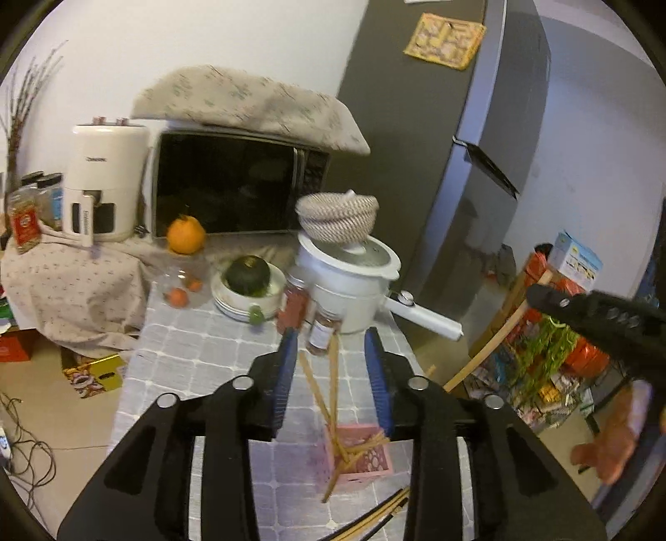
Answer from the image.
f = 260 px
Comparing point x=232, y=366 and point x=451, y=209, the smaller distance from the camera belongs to point x=232, y=366.
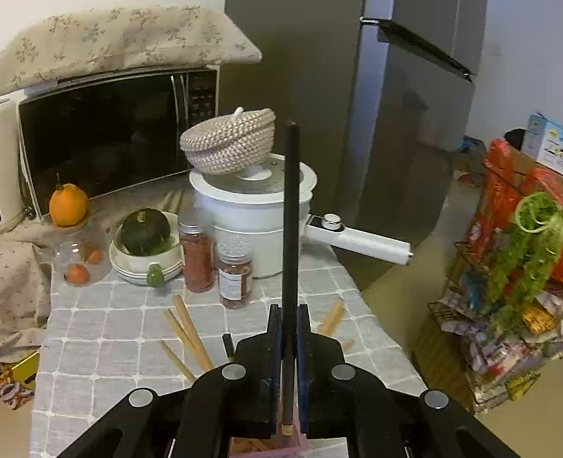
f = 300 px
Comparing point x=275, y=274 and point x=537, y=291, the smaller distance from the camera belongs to point x=537, y=291.
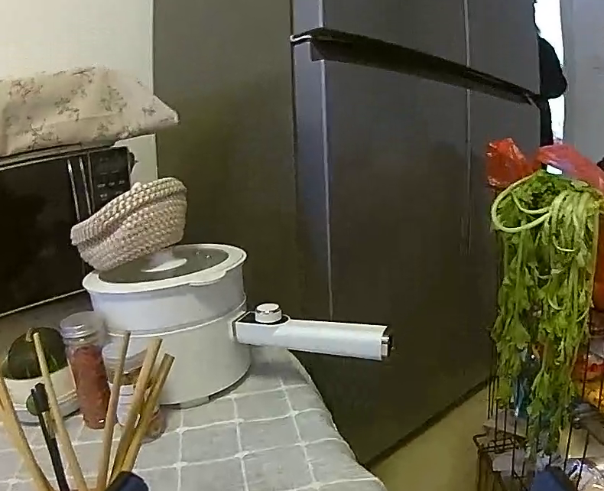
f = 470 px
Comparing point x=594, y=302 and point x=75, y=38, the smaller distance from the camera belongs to point x=594, y=302.
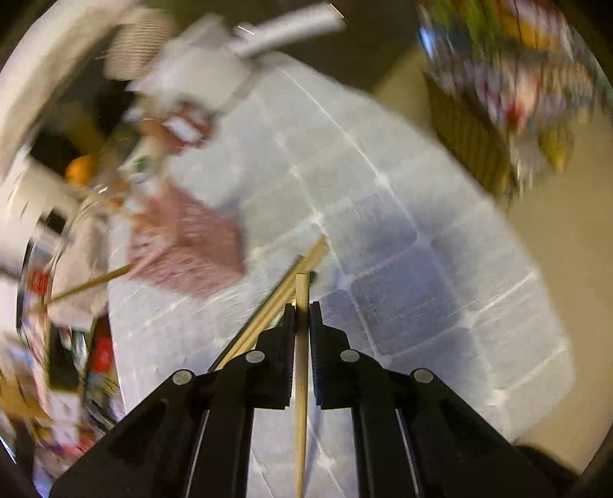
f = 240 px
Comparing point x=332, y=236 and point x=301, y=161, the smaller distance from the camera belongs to point x=332, y=236.
